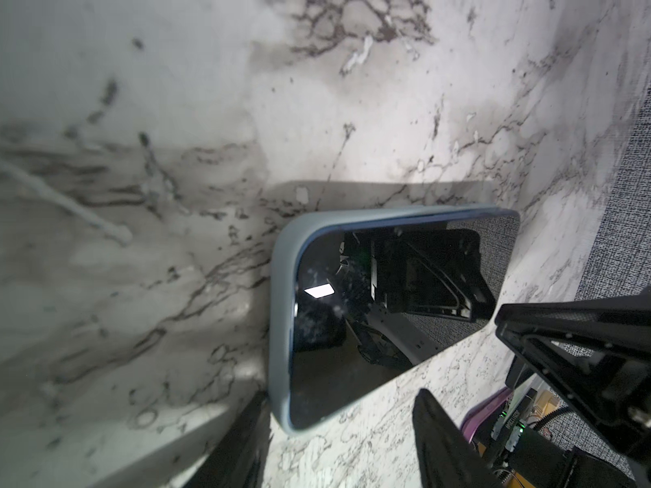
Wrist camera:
In terms of distance from the camera, does the pale blue phone case at <280, 296> exceed point <589, 208>? Write 1 for yes and 0 for no.
=> 0
Checking: how far is point <572, 233> from my camera right now?
=> 33.5 centimeters.
I want the one farther from the camera, point <585, 224> or point <402, 276>.
=> Point <585, 224>.
At what distance from the camera does point <561, 267> appear?
=> 34.5 centimeters.
From the camera's point of view, which is nearer: point <244, 124> or point <412, 391>?
=> Point <244, 124>.
Give the 3D distance separating point <402, 276> and the pale blue phone case at <280, 296>.
=> 5.1 centimeters.
How far is point <572, 233> from point <589, 208>?
=> 5.8 centimeters.
